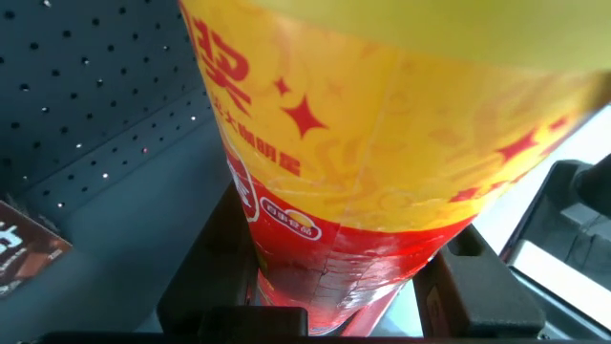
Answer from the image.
> Check the photo: how much farther is pixel (569, 165) than pixel (556, 270)?
about 86 mm
> 200 mm — is pixel (60, 103) closer than that to the camera? Write 1 for yes and 0 for no.
0
> Find the depth of pixel (19, 263).
about 280 mm
> Tell me how far into the scene pixel (539, 237) sits, measured from the camera.
about 436 mm
> Work out how far pixel (69, 199) is from the camera's viewpoint.
about 330 mm
> What is the distance between the camera and pixel (59, 161)?
about 303 mm
